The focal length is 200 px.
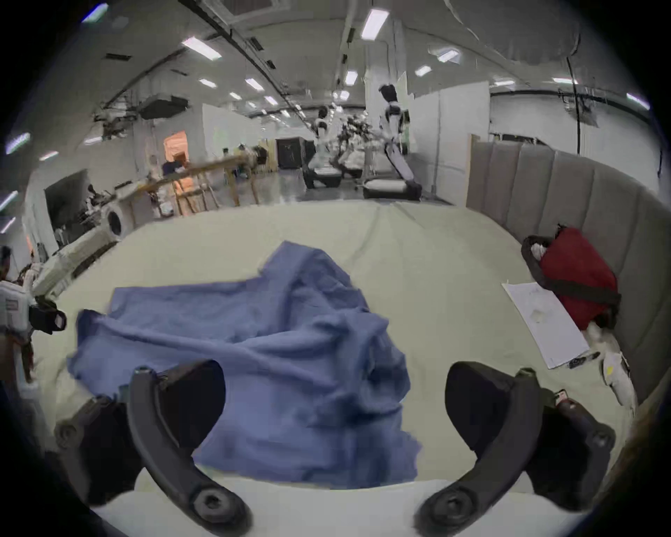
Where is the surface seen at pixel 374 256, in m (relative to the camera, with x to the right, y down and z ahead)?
(0.086, -0.028, 0.435)

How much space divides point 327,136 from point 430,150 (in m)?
1.723

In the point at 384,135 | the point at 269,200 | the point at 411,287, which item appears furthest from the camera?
the point at 269,200

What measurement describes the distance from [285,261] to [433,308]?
261mm

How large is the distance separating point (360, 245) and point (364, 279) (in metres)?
0.137

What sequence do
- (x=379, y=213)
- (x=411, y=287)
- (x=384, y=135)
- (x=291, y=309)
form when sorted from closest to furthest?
1. (x=291, y=309)
2. (x=411, y=287)
3. (x=379, y=213)
4. (x=384, y=135)

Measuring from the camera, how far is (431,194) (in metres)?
2.814

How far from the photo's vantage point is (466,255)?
0.427m

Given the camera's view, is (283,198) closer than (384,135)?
No

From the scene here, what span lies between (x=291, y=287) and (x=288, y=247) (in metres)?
0.109

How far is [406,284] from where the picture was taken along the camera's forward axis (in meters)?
0.347

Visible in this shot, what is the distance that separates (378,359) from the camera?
18.9 cm

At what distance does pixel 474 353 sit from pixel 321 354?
0.680ft

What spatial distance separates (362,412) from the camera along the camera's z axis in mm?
156

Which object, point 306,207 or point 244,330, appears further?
point 306,207

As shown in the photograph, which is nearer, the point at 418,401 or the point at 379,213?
the point at 418,401

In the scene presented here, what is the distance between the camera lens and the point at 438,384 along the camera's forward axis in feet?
0.614

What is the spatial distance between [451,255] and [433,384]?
1.104ft

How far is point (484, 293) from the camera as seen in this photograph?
12.06 inches

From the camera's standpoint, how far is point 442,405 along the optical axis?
0.542ft

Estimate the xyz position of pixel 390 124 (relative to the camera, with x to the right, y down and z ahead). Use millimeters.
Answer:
(582, -1528, 1689)

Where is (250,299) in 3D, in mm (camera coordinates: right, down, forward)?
(-139, 50, 303)

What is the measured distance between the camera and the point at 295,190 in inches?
141.97
